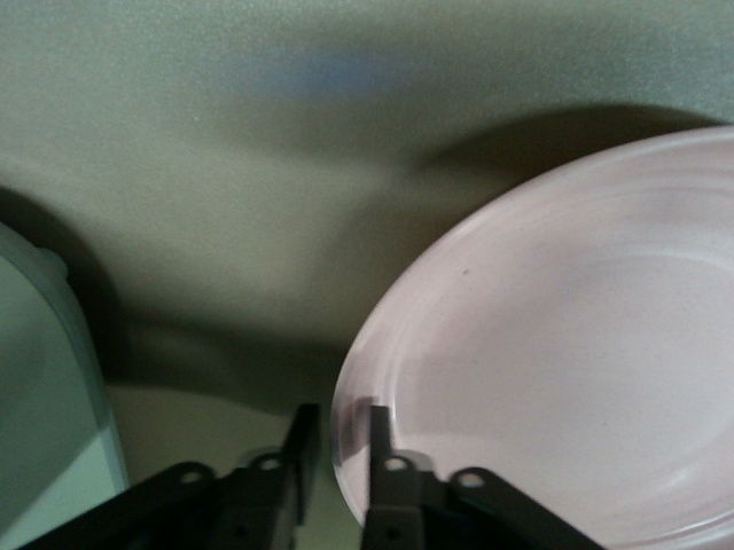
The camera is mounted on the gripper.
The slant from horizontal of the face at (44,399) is 87°.
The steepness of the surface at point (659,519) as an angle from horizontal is 11°.
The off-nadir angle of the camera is 27°.
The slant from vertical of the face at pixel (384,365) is 66°.
